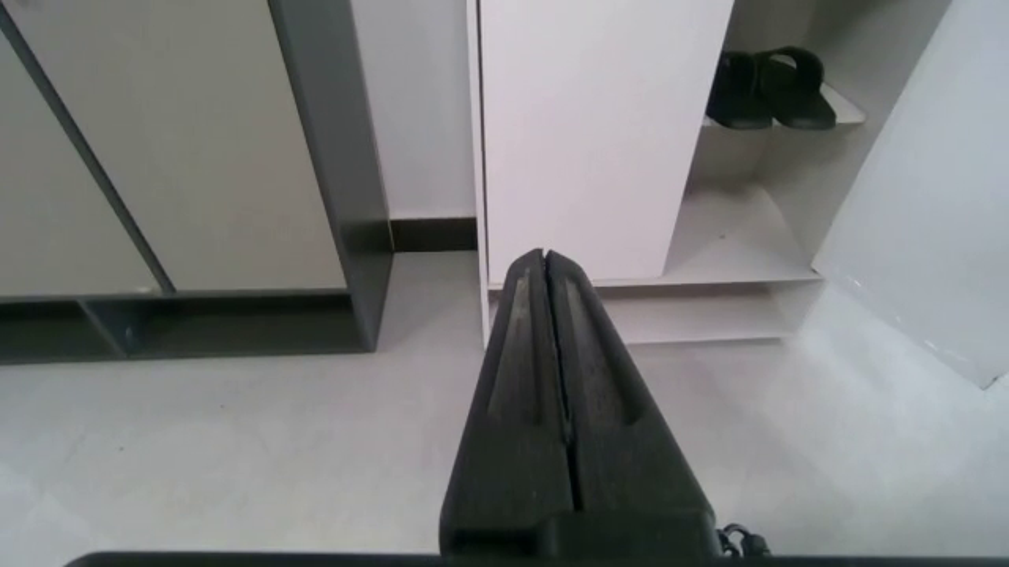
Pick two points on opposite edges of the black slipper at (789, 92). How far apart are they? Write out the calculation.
Real size ≈ 7.8 cm
Edges: (762, 99), (821, 84)
Size in the image = √((821 - 762)² + (99 - 84)²) = 61 px
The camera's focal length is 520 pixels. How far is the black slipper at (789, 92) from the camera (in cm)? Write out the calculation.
Distance from the camera = focal length · real size / size in the image = 520 · 7.8 / 61 = 66.5 cm
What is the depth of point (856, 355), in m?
0.79
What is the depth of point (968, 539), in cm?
60.5
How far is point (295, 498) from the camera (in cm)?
64.3
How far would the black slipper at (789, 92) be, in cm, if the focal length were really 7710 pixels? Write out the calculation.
Distance from the camera = focal length · real size / size in the image = 7710 · 7.8 / 61 = 985.9 cm
